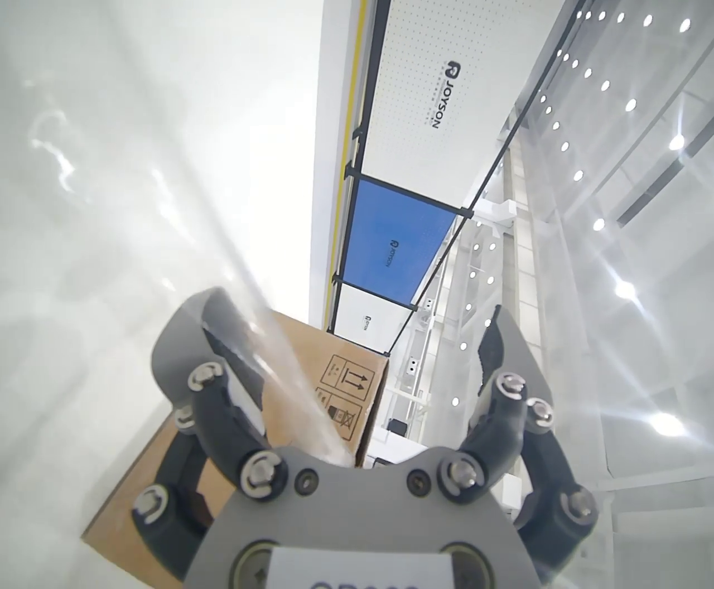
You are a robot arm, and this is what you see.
far object the spot at (195,455) vs the box at (346,385)	the box at (346,385)
distance camera to the spot at (384,125)	2.005 m
the spot at (548,468) distance from viewpoint	0.069 m
est. distance the spot at (548,468) to the box at (346,385)	0.213 m
depth to the spot at (355,233)	2.852 m
the spot at (286,209) depth	0.287 m
